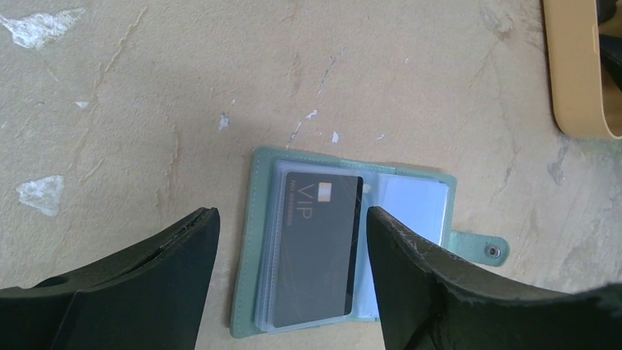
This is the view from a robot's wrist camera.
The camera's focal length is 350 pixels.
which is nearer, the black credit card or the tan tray The black credit card, by the look of it.
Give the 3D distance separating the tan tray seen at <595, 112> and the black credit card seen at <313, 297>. About 11.7 in, straight-line.
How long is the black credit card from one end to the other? Probably 3.3 in.
